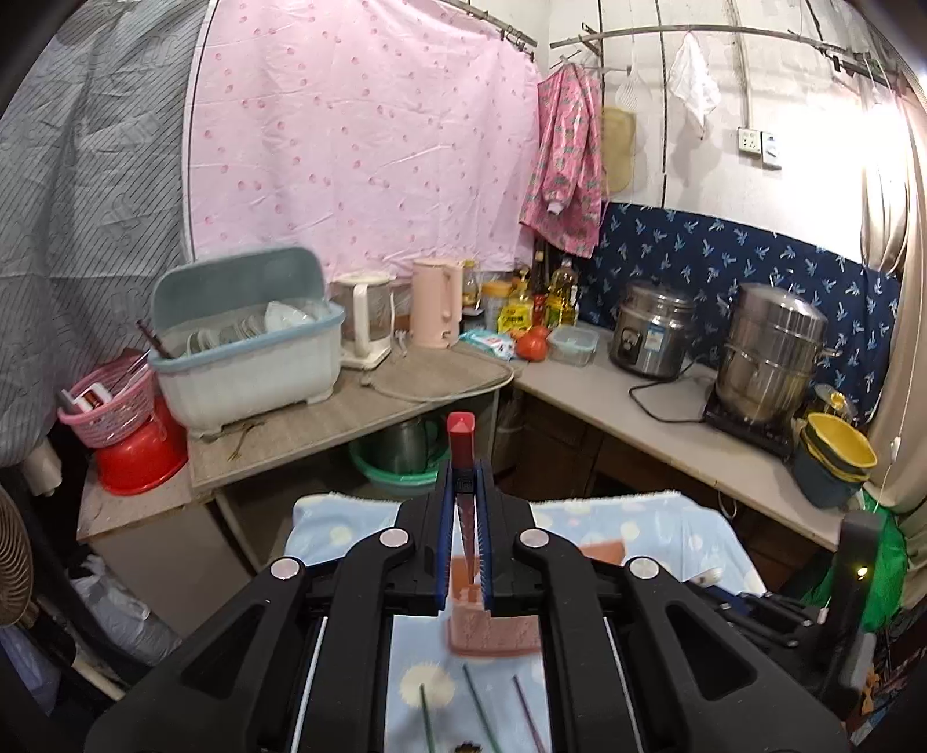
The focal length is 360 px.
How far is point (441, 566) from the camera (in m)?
0.07
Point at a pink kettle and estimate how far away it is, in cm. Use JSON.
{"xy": [435, 278], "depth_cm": 92.8}
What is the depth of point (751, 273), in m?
0.82
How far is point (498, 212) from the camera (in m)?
1.21
